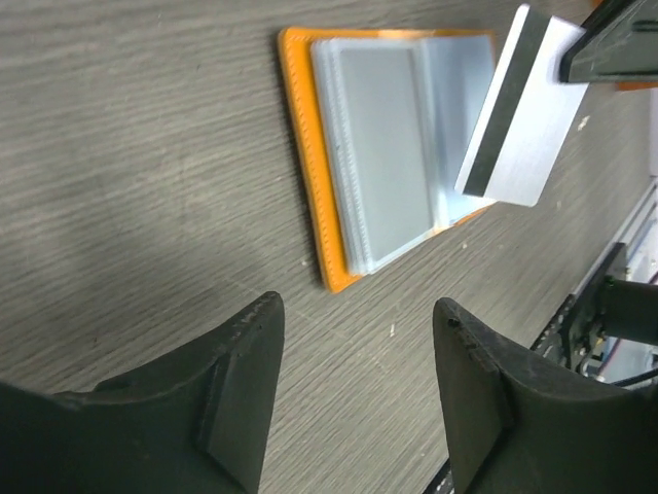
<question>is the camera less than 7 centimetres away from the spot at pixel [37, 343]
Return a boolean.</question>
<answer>false</answer>
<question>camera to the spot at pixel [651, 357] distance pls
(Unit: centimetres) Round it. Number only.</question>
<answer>63</answer>
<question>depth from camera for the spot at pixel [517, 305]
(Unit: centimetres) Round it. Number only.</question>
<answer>33</answer>
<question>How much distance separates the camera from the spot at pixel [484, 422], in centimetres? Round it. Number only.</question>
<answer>8</answer>
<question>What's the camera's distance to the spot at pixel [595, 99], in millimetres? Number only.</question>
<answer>412</answer>
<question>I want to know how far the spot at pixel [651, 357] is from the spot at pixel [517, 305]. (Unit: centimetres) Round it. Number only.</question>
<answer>46</answer>
